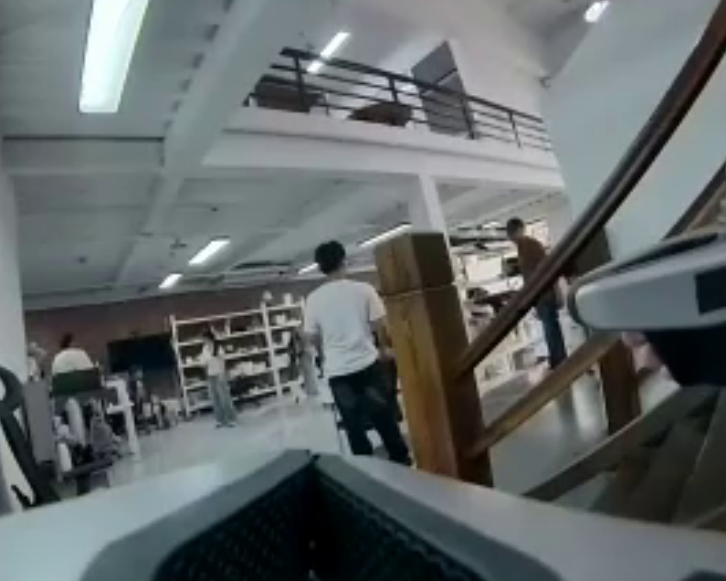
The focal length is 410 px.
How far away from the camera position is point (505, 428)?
40.04 inches

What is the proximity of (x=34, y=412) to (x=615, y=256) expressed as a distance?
3.477m

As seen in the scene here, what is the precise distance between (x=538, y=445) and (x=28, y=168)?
3853mm

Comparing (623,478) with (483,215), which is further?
(483,215)

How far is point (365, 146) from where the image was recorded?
3.786m

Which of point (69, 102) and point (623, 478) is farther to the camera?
point (69, 102)

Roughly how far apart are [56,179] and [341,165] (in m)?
2.502

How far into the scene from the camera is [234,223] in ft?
15.581

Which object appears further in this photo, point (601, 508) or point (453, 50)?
point (453, 50)

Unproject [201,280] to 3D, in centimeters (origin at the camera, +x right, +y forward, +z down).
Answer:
(-234.4, 570.3, -12.0)

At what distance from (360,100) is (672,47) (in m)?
3.258

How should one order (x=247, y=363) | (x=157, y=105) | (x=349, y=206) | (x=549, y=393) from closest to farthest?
(x=549, y=393), (x=157, y=105), (x=349, y=206), (x=247, y=363)

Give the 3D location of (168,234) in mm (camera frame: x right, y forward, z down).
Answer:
(-2256, 4431, -640)

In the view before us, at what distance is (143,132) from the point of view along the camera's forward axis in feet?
8.328

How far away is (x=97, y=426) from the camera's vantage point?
260.2cm

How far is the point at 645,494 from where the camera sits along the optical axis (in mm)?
1297

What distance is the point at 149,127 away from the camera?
247.7cm

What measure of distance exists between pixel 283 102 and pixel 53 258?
3309 millimetres

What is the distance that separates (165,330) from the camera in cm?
577.1

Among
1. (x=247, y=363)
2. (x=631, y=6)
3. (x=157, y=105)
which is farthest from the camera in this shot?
(x=247, y=363)

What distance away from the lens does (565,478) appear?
906 mm

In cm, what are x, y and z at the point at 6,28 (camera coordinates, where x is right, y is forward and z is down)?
(-155.9, 121.4, -115.6)

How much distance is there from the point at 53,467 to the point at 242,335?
4058mm
